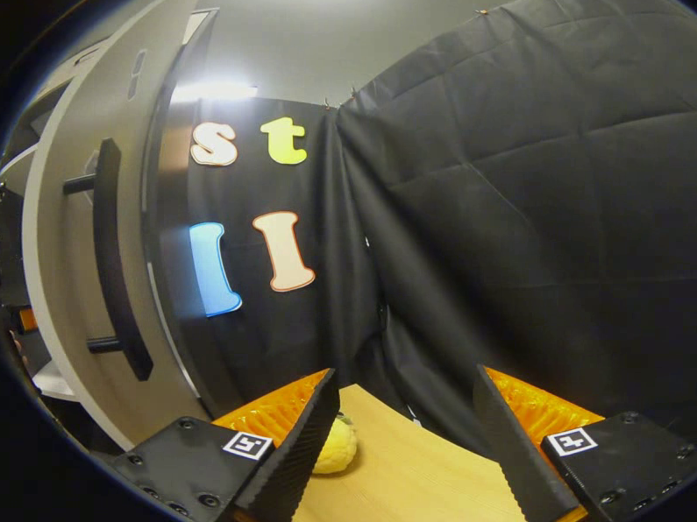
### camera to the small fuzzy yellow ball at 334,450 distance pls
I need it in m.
0.445

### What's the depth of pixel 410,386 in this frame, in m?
0.884

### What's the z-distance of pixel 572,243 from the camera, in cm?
44.7

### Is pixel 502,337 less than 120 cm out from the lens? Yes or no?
Yes.

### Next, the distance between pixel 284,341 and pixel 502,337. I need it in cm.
66.6

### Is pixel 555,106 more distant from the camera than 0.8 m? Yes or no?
No.

